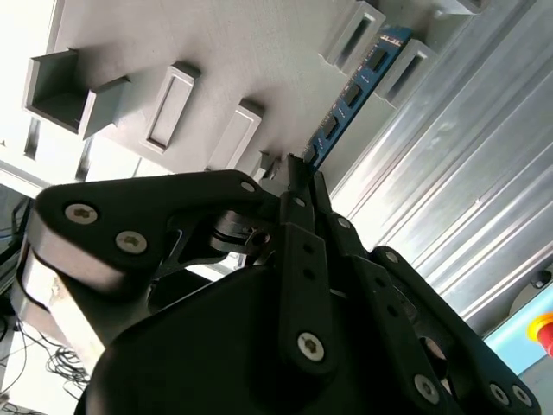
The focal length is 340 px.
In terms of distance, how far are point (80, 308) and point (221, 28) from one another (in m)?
0.185

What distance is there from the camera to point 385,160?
0.248 meters

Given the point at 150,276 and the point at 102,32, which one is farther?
the point at 102,32

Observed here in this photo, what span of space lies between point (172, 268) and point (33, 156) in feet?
0.772

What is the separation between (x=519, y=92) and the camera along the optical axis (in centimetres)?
22.1

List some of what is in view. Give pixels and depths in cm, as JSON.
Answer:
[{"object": "grey fixture plate", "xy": [217, 52], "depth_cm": 21.1}]

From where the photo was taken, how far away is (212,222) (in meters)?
0.112

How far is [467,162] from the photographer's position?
24.6 cm

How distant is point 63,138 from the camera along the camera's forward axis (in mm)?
253

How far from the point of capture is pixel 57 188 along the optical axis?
0.079m

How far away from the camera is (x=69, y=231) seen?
71mm

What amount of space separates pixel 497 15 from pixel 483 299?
23.4 centimetres

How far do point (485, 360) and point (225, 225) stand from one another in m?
0.084

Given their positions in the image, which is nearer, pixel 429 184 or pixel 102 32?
pixel 102 32

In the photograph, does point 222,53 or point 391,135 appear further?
point 391,135

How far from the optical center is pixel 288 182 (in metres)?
0.147

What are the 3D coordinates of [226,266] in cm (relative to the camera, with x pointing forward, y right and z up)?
(31.1, -4.4, -5.6)

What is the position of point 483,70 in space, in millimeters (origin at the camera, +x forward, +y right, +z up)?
(214, 132, 85)
